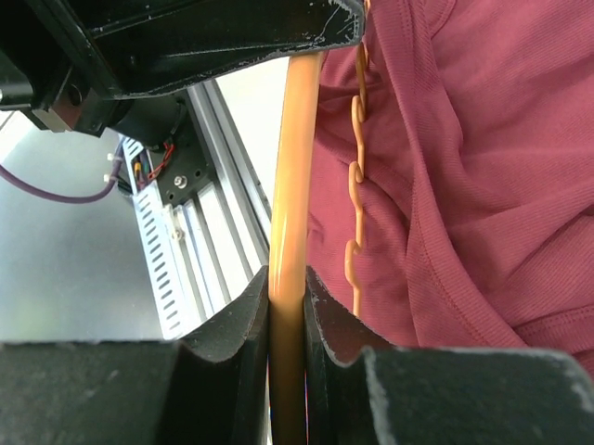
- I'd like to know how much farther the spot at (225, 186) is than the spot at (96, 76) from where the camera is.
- about 23.3 centimeters
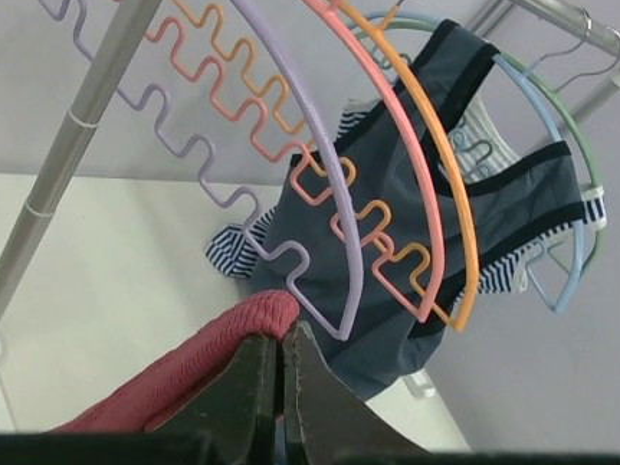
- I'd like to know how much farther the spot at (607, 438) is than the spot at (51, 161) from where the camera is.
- about 43.1 centimeters
